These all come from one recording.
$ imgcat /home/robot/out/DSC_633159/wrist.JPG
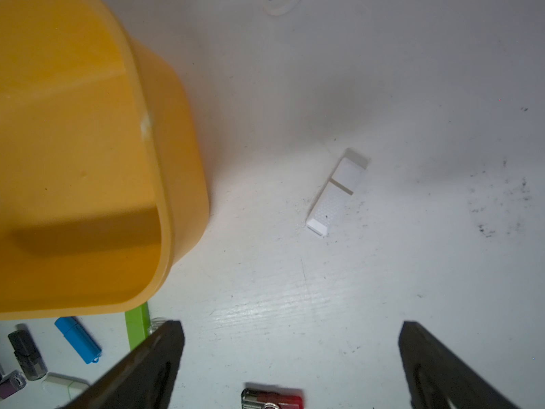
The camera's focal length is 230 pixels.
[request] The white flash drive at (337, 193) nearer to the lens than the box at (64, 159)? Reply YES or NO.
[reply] YES
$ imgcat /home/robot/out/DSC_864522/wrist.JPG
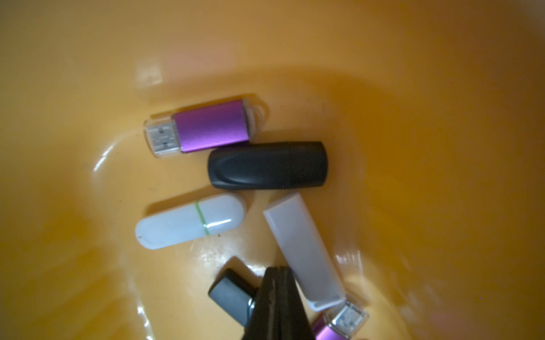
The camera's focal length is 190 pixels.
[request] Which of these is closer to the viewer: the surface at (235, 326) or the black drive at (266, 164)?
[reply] the black drive at (266, 164)
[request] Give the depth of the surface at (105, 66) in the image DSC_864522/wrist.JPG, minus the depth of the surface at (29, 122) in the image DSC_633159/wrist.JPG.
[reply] -13 centimetres
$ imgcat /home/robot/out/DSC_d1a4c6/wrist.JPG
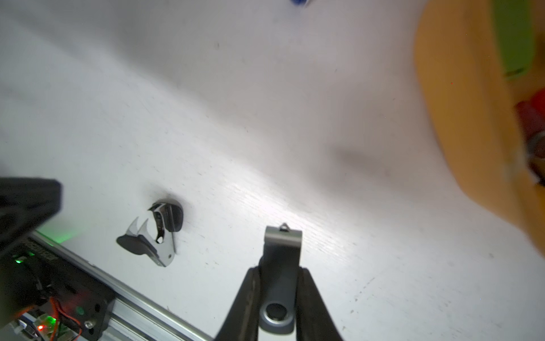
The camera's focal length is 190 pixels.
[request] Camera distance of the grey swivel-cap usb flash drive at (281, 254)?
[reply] 8 centimetres
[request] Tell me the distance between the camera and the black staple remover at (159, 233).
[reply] 16 centimetres
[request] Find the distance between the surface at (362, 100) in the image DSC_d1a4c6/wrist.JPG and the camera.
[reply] 13 centimetres
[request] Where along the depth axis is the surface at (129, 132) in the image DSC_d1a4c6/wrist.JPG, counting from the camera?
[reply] 16 centimetres
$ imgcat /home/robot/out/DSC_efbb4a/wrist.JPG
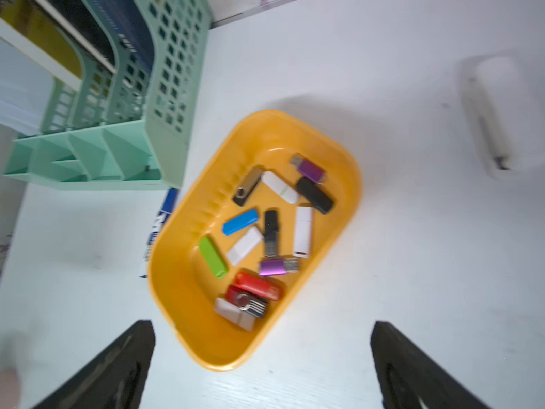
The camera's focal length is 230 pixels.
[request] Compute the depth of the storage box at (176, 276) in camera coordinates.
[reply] 29 centimetres
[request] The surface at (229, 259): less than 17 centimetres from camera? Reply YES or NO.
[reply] NO
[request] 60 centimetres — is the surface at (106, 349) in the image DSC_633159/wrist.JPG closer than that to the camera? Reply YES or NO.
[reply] YES
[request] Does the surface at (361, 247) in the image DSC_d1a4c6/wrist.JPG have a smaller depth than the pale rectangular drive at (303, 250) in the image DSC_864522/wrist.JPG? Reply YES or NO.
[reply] NO
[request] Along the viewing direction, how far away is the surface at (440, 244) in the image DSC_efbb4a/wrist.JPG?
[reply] 24 centimetres
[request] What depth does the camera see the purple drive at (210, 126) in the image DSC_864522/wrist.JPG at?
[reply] 8 centimetres
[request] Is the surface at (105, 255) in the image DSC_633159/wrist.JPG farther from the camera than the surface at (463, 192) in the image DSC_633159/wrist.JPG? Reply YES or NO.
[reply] YES
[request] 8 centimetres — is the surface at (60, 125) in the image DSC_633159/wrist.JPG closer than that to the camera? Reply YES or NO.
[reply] NO
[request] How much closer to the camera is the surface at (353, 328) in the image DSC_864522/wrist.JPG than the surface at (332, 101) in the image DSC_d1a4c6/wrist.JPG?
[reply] 4 centimetres
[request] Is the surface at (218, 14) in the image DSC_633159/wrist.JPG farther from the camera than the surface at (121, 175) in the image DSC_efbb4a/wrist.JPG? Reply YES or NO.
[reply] NO
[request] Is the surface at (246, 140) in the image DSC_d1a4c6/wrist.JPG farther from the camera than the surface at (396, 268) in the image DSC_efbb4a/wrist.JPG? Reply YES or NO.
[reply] NO
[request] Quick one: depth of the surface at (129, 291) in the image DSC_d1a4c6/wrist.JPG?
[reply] 20 centimetres
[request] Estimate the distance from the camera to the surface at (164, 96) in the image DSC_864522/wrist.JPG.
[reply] 8 centimetres
